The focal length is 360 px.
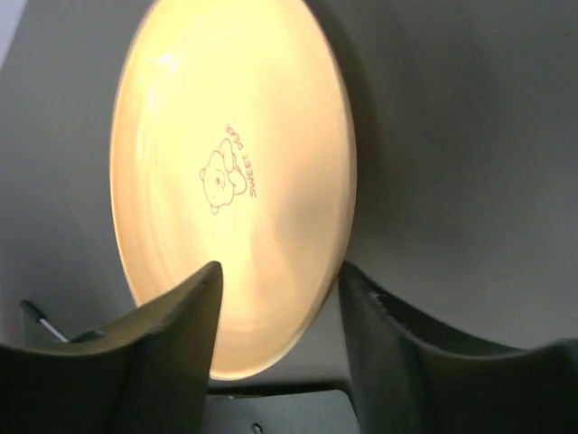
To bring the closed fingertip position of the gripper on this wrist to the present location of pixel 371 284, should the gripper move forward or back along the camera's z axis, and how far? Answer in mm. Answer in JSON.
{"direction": "back", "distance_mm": 35}

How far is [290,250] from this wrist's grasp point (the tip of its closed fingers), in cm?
2.0

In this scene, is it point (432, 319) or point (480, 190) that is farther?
point (480, 190)

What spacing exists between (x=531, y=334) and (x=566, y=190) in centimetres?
5.6

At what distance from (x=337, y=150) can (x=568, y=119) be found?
0.08 metres

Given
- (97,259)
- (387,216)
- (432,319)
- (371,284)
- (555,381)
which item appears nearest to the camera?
(555,381)

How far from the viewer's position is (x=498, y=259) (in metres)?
0.14

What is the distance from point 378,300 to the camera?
0.325ft

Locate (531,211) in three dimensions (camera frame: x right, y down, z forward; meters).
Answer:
(0.089, -0.003, 0.128)

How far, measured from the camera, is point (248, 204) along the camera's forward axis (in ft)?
0.61

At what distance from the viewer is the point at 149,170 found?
231mm

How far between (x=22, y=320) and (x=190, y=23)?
0.49 meters

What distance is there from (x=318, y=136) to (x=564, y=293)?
10.9 centimetres

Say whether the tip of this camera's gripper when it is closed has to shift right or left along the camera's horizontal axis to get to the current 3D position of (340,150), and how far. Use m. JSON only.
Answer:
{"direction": "right", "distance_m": 0.024}

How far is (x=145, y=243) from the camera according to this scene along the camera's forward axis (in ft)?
0.78

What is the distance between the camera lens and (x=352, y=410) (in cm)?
18.4

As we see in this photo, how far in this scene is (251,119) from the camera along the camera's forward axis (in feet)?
0.57

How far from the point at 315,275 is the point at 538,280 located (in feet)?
0.28

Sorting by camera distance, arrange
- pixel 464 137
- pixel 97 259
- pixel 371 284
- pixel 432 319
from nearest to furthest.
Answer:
pixel 432 319, pixel 371 284, pixel 464 137, pixel 97 259

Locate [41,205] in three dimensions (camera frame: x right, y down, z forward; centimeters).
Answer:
(-26.9, -1.6, 38.2)

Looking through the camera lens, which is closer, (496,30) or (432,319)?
(432,319)

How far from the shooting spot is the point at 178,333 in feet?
0.29

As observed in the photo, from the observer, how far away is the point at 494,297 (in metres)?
0.14

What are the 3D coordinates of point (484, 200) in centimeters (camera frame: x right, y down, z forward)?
(7.6, -0.8, 13.6)

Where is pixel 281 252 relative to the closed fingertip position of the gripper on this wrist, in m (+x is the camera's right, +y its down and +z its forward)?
(0.000, -0.004, 0.024)

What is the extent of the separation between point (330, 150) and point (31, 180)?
38.6 centimetres

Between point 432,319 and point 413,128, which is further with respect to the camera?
point 413,128
